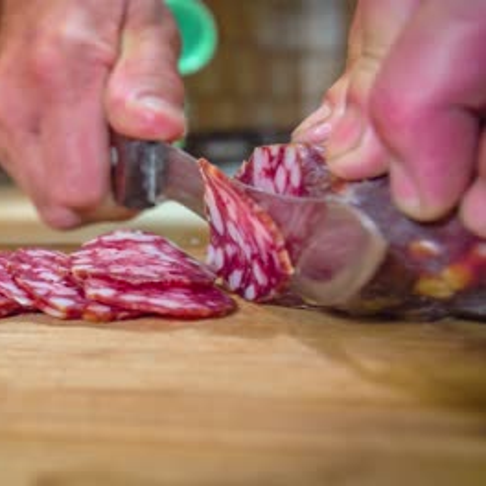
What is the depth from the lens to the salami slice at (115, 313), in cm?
50.2
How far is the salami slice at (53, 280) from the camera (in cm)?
52.1
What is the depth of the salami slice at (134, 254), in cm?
52.8
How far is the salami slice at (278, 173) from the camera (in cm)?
52.6
